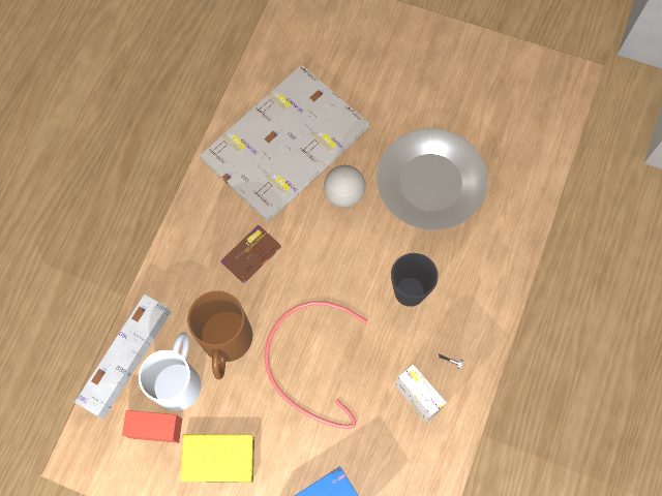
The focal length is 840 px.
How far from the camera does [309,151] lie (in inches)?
54.19

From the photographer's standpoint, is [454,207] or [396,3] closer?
[454,207]

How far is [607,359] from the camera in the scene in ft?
6.57

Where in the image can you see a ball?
[344, 186]

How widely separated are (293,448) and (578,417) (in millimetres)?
961

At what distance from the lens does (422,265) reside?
1.26 m

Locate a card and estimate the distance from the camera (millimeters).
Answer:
(250, 253), 1334 millimeters

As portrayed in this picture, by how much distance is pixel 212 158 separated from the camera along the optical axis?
1375 millimetres

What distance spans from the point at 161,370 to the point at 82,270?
2.975 ft

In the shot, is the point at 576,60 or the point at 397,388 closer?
the point at 397,388

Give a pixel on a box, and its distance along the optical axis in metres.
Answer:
(123, 357), 1.247 metres

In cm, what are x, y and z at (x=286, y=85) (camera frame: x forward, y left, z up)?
(141.6, 7.6, 27.4)

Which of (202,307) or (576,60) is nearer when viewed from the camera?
(202,307)

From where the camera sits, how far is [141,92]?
224.7 centimetres

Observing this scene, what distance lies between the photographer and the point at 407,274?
130.1cm

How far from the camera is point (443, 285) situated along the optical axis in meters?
1.31

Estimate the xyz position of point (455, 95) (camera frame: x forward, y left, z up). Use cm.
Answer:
(141.8, -20.9, 25.6)

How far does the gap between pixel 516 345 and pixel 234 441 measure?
99.1cm

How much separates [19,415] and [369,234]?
1106mm

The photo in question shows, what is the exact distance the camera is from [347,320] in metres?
1.30
